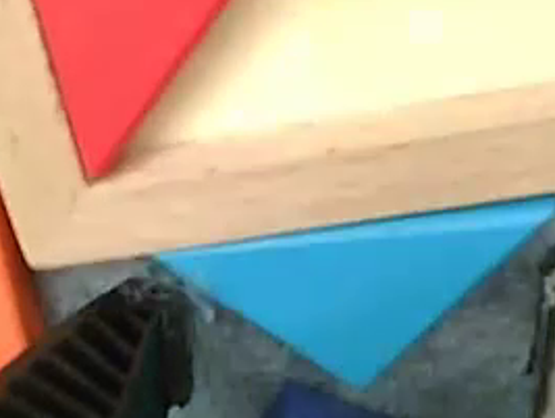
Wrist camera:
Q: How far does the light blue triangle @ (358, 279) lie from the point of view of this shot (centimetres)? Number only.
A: 11.1
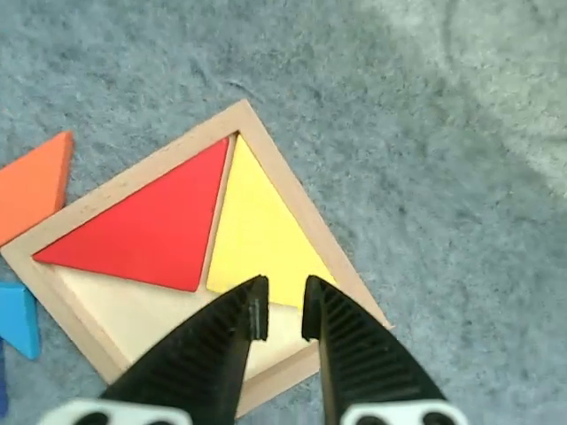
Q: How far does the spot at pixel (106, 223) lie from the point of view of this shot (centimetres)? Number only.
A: 16.5
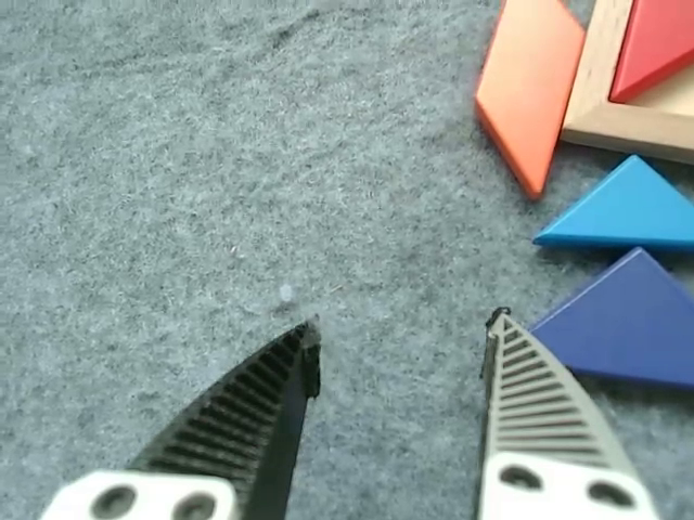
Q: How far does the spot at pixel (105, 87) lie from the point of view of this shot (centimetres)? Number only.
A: 19.5
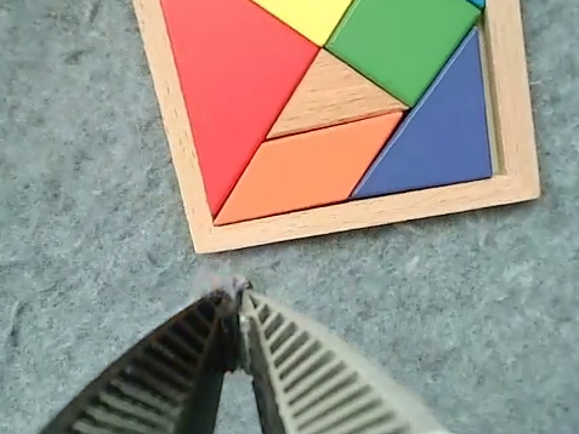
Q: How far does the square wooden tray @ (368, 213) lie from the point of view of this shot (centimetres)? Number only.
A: 19.2
